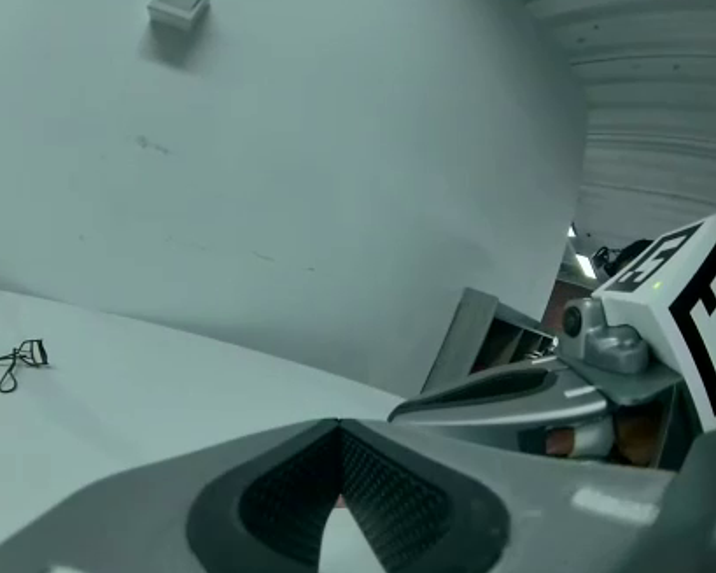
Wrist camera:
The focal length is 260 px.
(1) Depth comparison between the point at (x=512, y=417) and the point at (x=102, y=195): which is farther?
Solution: The point at (x=102, y=195).
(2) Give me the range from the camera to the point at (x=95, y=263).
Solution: About 334 mm.
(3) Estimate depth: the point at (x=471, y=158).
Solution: About 754 mm.
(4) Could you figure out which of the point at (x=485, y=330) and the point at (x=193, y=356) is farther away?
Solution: The point at (x=485, y=330).
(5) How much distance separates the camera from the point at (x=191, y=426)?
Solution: About 244 mm.
